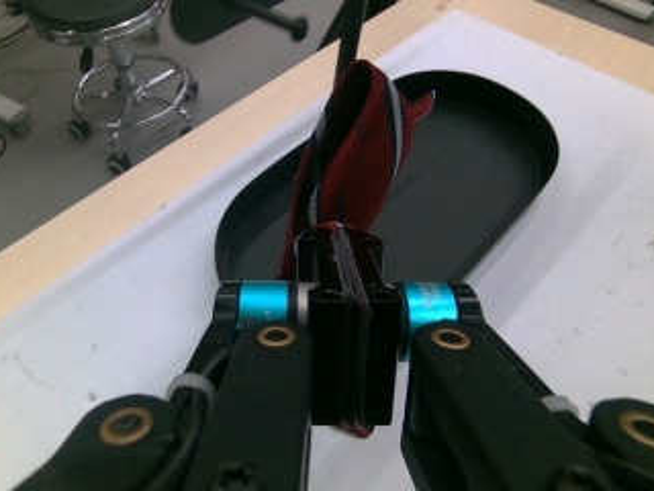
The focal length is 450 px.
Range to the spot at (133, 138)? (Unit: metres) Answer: 1.30 metres.
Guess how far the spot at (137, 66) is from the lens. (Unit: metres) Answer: 1.34 metres.
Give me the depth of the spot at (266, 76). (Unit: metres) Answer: 1.47 metres.
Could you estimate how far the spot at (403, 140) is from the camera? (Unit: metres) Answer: 0.14 metres.
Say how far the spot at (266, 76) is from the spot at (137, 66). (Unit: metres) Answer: 0.41 metres.
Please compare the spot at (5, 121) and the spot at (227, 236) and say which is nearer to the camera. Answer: The spot at (227, 236).
